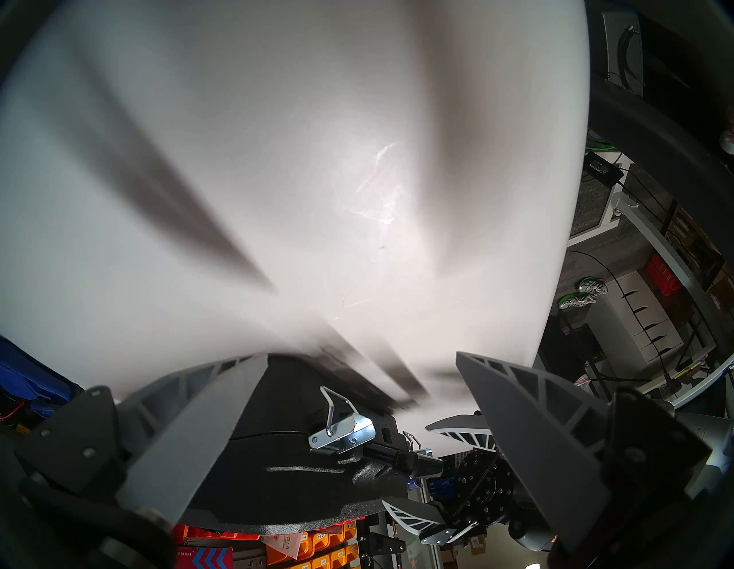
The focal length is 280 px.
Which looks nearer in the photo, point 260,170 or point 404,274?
point 260,170

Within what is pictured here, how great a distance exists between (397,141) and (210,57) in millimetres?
62

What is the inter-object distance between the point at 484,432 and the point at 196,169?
0.278m

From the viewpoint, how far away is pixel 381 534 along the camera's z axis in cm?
83.4

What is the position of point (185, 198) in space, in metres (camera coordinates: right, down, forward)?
(-0.066, -0.031, 0.097)

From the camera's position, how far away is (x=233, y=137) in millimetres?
84

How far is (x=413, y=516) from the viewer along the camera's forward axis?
0.229 meters

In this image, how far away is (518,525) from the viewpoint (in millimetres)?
204

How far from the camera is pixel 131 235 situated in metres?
0.105

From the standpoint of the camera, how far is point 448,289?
0.533ft

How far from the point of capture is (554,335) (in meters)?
2.179

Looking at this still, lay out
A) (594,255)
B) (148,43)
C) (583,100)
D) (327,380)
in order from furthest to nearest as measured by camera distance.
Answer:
(594,255), (327,380), (583,100), (148,43)

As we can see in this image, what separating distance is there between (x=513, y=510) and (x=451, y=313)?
0.212m

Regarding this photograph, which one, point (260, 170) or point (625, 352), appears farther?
point (625, 352)

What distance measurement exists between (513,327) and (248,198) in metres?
0.211

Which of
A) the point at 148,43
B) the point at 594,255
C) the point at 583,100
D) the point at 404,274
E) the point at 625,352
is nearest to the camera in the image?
the point at 148,43

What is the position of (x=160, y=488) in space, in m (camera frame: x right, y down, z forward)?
(-0.044, 0.045, 0.049)

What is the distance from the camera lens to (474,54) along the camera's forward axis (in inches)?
2.86

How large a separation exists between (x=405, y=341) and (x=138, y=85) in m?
0.200

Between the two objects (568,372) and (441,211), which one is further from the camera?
(568,372)

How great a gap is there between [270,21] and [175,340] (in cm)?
18.0

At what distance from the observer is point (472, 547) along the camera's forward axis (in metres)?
3.095

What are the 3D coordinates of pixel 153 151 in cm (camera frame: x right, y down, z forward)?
(-6.9, -4.3, 8.2)
